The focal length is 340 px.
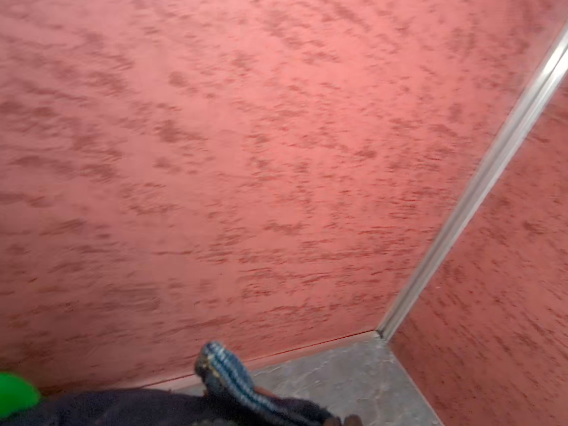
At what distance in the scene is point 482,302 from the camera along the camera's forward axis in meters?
0.70

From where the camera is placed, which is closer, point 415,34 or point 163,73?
point 163,73

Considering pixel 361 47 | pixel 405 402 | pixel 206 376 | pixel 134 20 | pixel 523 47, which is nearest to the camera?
pixel 206 376

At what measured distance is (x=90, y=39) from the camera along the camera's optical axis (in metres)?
0.33

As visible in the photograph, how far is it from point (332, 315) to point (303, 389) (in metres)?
0.16

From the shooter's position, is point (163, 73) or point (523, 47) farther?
point (523, 47)

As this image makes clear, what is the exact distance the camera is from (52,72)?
331 millimetres

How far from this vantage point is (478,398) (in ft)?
2.27

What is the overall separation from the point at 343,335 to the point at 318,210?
0.44 metres

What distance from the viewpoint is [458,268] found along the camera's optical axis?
0.76 metres

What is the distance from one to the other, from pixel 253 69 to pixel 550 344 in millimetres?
699

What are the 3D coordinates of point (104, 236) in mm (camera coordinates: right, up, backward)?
(-201, -28, -433)

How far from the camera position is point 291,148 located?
1.520 ft

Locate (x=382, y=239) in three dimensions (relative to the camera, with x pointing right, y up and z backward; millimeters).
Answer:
(206, -52, -682)

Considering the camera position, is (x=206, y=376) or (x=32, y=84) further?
(x=32, y=84)

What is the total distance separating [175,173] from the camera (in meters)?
0.42

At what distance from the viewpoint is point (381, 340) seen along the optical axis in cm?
87.1

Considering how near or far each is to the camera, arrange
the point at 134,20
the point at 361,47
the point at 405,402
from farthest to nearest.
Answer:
the point at 405,402, the point at 361,47, the point at 134,20

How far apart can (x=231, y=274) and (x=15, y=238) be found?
252mm

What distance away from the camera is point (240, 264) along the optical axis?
0.55 m

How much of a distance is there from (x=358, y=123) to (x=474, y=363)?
0.60m

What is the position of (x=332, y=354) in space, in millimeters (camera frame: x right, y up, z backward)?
(118, -317, -782)

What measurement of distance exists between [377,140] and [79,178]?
378 mm
